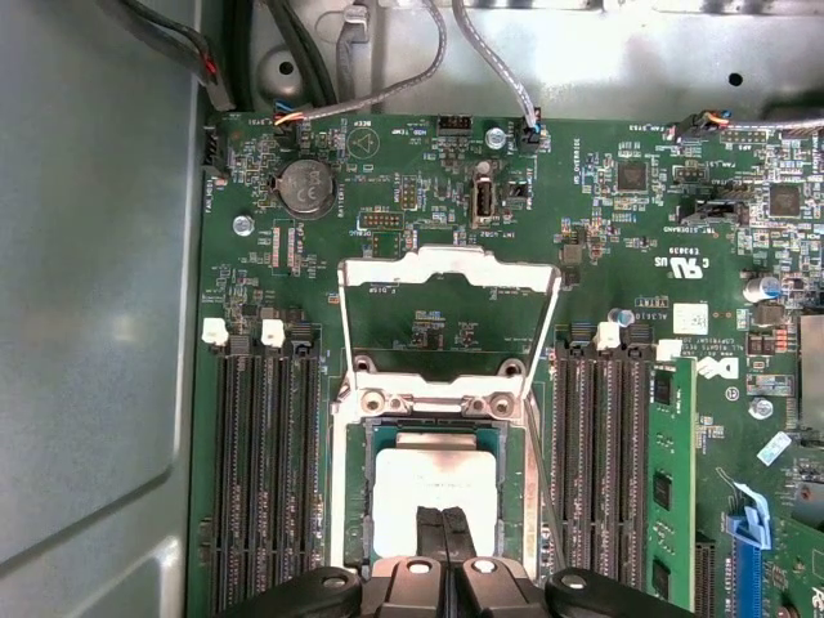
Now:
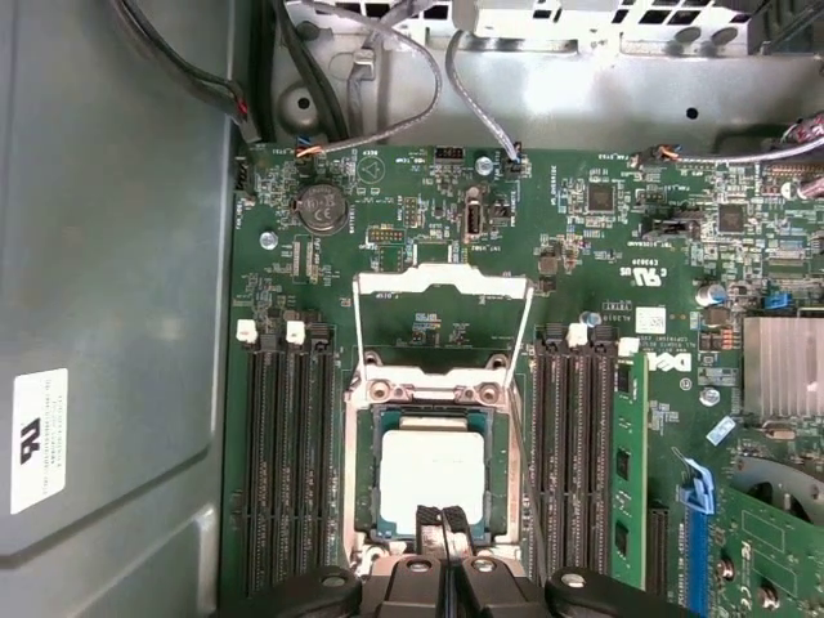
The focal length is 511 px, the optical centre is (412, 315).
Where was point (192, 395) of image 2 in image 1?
[147, 409]
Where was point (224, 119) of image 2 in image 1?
[190, 80]
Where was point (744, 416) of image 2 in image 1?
[802, 431]
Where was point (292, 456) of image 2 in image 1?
[270, 478]
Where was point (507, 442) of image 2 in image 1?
[523, 462]
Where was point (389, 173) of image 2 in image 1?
[384, 146]
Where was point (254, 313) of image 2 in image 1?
[226, 311]
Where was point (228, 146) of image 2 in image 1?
[195, 113]
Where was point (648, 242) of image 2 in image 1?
[687, 228]
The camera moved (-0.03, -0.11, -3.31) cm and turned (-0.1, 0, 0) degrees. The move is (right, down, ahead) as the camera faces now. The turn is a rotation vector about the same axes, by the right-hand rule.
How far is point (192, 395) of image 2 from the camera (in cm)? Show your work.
Match in image 1: (147, 409)
Lens distortion: small
With the camera's turn undone = (147, 409) rotated by (0.1, 0, 0) degrees = (147, 408)
Disparity in x = 147 - 192 = -45 px
Pixels from centre = 147 - 412 = -265 px
Depth = (focal length · move right - pixels from centre · move ahead) / disparity = (511 · (-0.03) - (-265) · (-3.31)) / (-45) = (-15.33 - 877.15) / (-45) = -892.48 / (-45) = 19.8 cm
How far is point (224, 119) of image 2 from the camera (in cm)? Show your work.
Match in image 1: (190, 80)
Lens distortion: small
With the camera's turn undone = (190, 80) rotated by (0.1, 0, 0) degrees = (190, 79)
Disparity in y = 79 - 119 = -40 px
Pixels from centre = 79 - 315 = -236 px
Depth = (focal length · move down - pixels from centre · move ahead) / disparity = (511 · (-0.11) - (-236) · (-3.31)) / (-40) = (-56.21 - 781.16) / (-40) = -837.37 / (-40) = 20.9 cm
